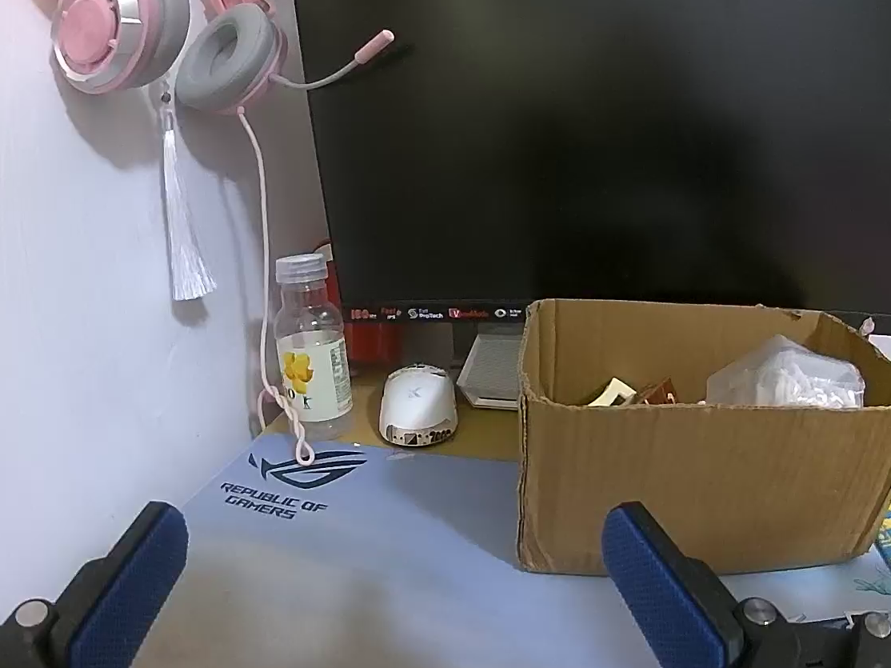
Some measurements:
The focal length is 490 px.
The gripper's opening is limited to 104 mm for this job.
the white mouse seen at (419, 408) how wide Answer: The estimated width of the white mouse seen at (419, 408) is 6.0 cm.
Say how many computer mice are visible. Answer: One mouse
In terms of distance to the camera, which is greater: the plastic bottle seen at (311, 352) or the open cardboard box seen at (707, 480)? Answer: From the camera's viewpoint, the farther of the plastic bottle seen at (311, 352) and the open cardboard box seen at (707, 480) is the plastic bottle.
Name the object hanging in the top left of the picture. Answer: It is a pink and grey headset with a microphone.
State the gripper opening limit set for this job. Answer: 104 mm
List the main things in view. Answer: A headset, a white tassel, a monitor, a bottle, a computer mouse, a desk mat and a cardboard box with items in it.
